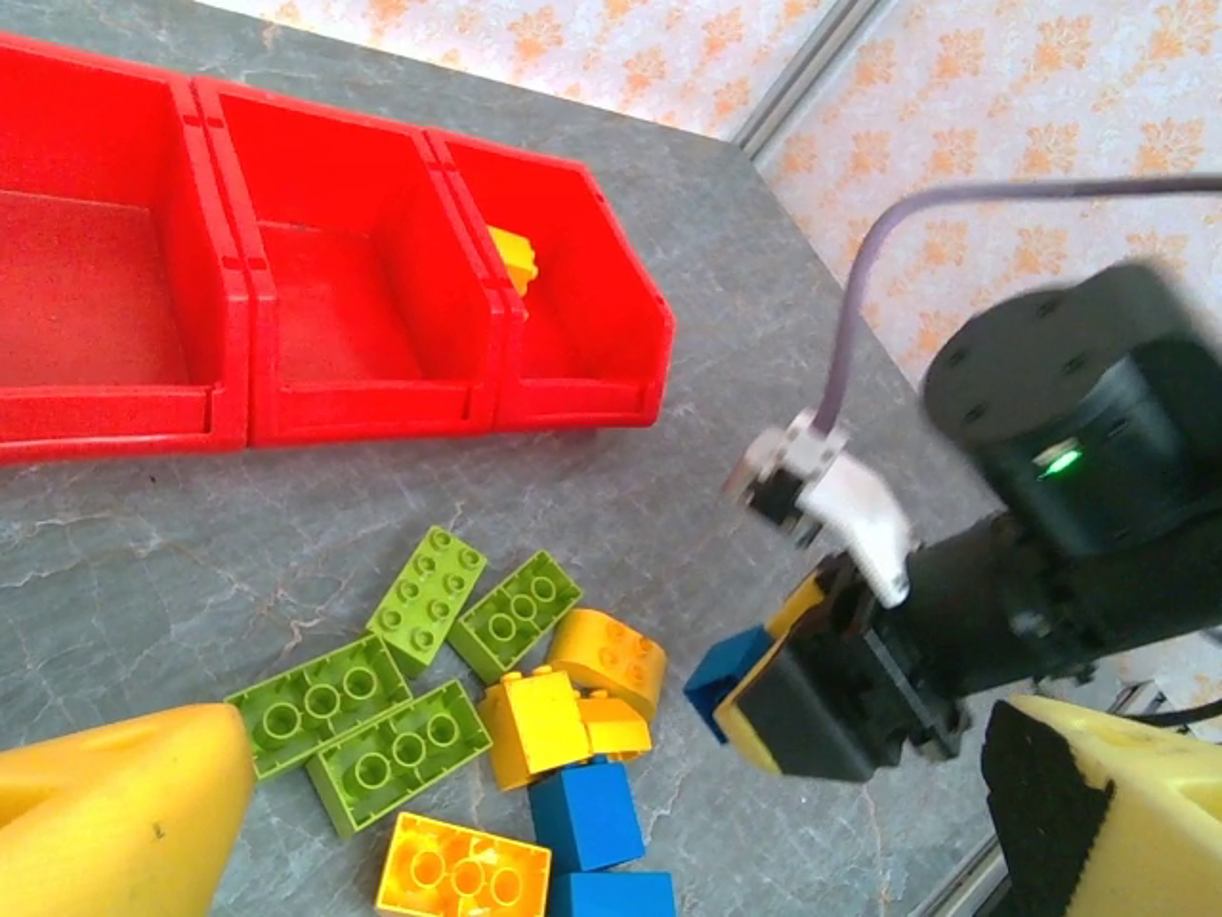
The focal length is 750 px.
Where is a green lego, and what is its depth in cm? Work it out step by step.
Location: (413, 746)
Endpoints: (324, 801), (474, 710)
Size in pixels = sqrt((474 - 324)**2 + (801 - 710)**2) = 175 px
Physical size ~ 6.6 cm
Distance = focal length * physical size / size in pixels = 750 * 6.6 / 175 = 28.3 cm
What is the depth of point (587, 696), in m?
0.365
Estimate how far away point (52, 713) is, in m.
0.257
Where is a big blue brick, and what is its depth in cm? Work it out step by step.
Location: (732, 658)
Endpoints: (702, 719), (744, 630)
Size in pixels = sqrt((744 - 702)**2 + (719 - 630)**2) = 98 px
Physical size ~ 4.4 cm
Distance = focal length * physical size / size in pixels = 750 * 4.4 / 98 = 33.7 cm
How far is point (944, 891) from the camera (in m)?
0.419
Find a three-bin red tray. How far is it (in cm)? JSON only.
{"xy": [239, 266], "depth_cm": 30.6}
